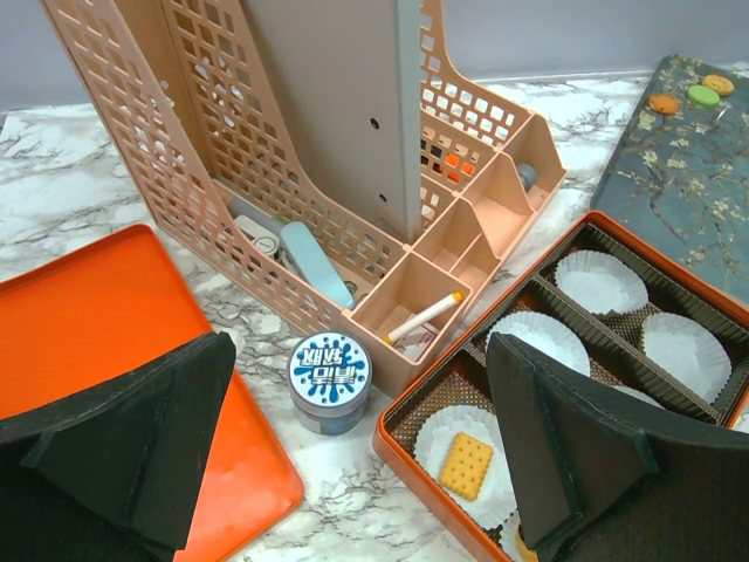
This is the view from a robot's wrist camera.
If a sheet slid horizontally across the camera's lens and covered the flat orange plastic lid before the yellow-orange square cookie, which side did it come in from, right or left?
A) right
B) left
B) left

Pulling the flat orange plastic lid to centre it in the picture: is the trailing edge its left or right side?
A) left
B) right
A) left

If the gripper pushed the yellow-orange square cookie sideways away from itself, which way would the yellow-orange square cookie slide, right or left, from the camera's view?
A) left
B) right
B) right

